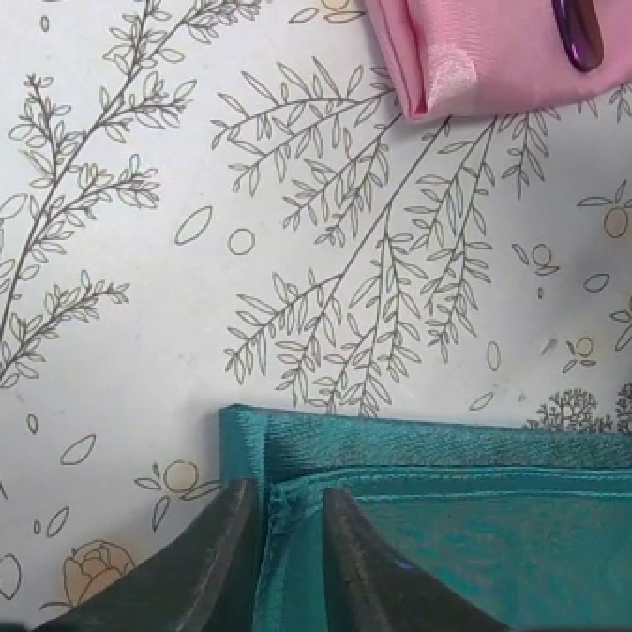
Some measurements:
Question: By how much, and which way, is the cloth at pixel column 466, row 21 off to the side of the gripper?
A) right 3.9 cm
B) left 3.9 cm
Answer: A

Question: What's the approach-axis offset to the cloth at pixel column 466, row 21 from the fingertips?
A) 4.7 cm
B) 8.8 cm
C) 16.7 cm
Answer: B

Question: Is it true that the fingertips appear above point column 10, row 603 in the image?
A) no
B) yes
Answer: B

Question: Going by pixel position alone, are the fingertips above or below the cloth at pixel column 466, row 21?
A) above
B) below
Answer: B

